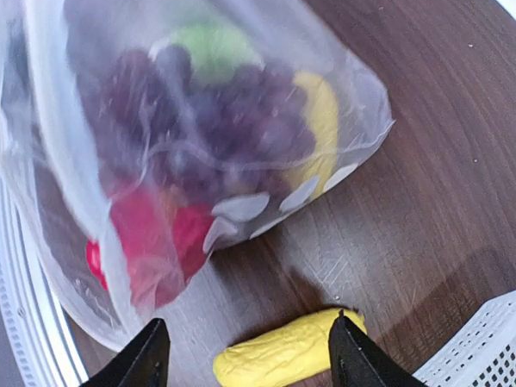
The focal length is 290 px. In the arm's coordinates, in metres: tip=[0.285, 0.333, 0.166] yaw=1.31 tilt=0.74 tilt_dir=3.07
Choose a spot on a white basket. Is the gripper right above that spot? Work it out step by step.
White basket: at (456, 365)
Where the gripper would land: (278, 296)
Gap right in the picture ≈ 0.131 m
Gap up in the picture ≈ -0.061 m
Picture right, in the arm's axes = (cos(yaw), sin(yaw)) = (cos(1.31), sin(1.31)) = (0.258, 0.966)
Picture up, in the arm's axes = (-sin(yaw), cos(yaw)) = (-0.966, 0.258)
Move = gap right × picture right + gap up × picture up = 0.131 × (0.258, 0.966) + (-0.061) × (-0.966, 0.258) = (0.093, 0.111) m
Target = tip + move = (0.285, 0.333) + (0.093, 0.111) = (0.378, 0.444) m
Distance to move = √(0.093² + 0.111²) = 0.145 m
Lined up (within 0.02 m)? 0.145 ≥ 0.02, so no
